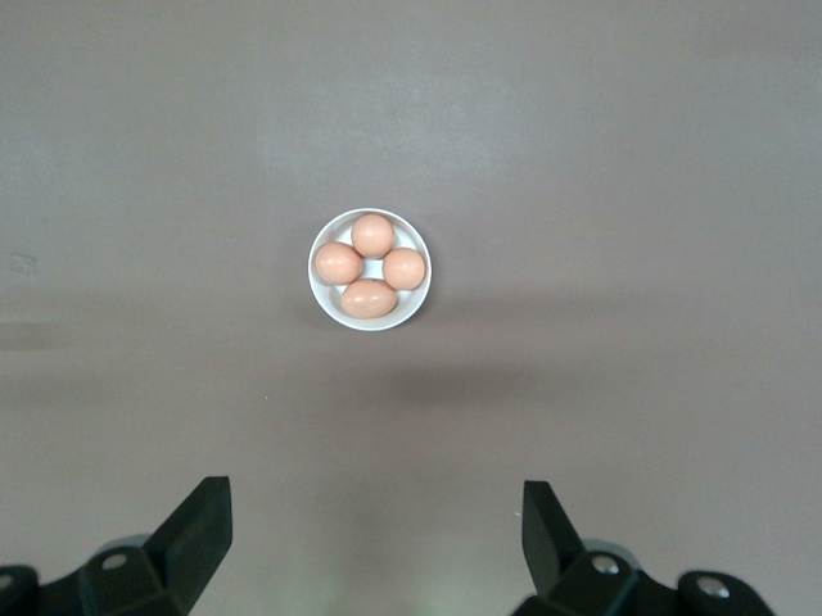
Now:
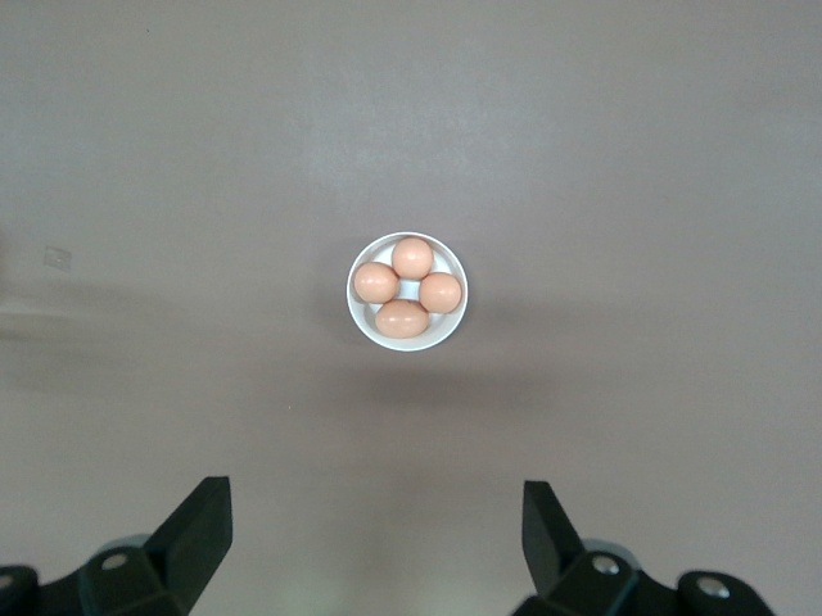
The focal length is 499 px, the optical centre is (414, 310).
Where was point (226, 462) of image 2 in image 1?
[209, 457]
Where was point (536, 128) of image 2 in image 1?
[490, 93]
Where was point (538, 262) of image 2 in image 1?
[504, 231]
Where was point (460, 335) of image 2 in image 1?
[430, 312]
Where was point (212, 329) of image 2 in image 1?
[182, 324]
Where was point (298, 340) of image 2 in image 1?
[269, 329]
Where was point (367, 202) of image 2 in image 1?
[325, 182]
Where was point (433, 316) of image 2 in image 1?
[401, 294]
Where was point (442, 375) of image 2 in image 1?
[416, 354]
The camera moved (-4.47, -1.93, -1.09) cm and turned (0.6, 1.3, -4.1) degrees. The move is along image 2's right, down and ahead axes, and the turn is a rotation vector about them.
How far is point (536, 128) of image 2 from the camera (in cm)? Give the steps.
In image 1: (490, 93)
Lens distortion: small
With the camera's turn undone = (490, 93) rotated by (-0.6, -1.3, 4.1) degrees = (493, 105)
Shift in x = 493 - 536 = -43 px
Pixels from centre = 493 - 414 = 79 px
Depth = (focal length × move right - pixels from centre × move ahead) / shift = (499 × (-4.47) - 79 × (-1.09)) / (-43) = (-2230.53 - (-86.11)) / (-43) = -2144.42 / (-43) = 49.9 cm
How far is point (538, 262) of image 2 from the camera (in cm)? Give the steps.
In image 1: (504, 231)
Lens distortion: small
With the camera's turn undone = (504, 231) rotated by (-0.6, -1.3, 4.1) degrees = (497, 243)
Shift in x = 497 - 538 = -41 px
Pixels from centre = 497 - 414 = 83 px
Depth = (focal length × move right - pixels from centre × move ahead) / shift = (499 × (-4.47) - 83 × (-1.09)) / (-41) = (-2230.53 - (-90.47)) / (-41) = -2140.06 / (-41) = 52.2 cm
